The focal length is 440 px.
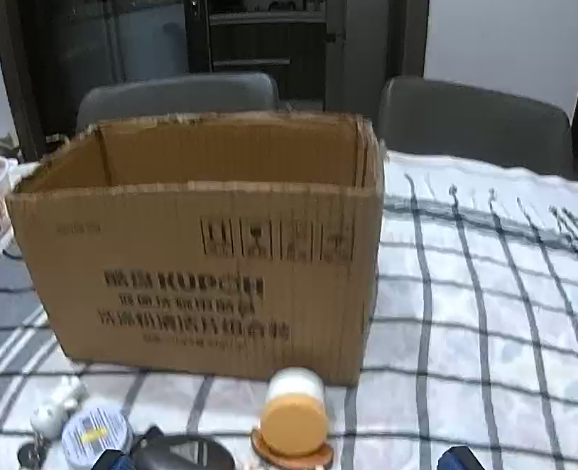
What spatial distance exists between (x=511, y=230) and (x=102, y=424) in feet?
1.567

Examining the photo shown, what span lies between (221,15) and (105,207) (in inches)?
130.44

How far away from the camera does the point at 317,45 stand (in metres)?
3.116

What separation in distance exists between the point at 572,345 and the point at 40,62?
1.913 meters

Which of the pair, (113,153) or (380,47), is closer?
(113,153)

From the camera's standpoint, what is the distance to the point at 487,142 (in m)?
0.682

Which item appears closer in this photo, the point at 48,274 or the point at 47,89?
the point at 48,274

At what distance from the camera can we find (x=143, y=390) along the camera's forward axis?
0.290 m

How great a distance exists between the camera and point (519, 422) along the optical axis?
261 millimetres

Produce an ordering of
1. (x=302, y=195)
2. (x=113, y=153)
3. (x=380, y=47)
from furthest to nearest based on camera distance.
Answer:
(x=380, y=47) > (x=113, y=153) > (x=302, y=195)

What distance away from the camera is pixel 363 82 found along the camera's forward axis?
1612 mm

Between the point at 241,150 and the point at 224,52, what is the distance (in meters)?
3.192

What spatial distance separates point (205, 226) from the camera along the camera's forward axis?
226mm

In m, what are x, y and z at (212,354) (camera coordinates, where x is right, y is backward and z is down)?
(-0.051, -0.280, 0.078)

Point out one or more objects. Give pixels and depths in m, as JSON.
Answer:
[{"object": "open cardboard box", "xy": [207, 265], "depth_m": 0.239}, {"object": "tan lid", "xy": [294, 411], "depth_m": 0.228}, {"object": "round wooden coaster", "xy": [292, 455], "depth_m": 0.238}, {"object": "bench", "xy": [548, 286], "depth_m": 0.393}]

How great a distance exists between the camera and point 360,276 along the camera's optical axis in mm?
233

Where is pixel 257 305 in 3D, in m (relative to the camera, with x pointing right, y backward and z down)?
(-0.018, -0.251, 0.041)

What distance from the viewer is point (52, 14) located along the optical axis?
138.9cm
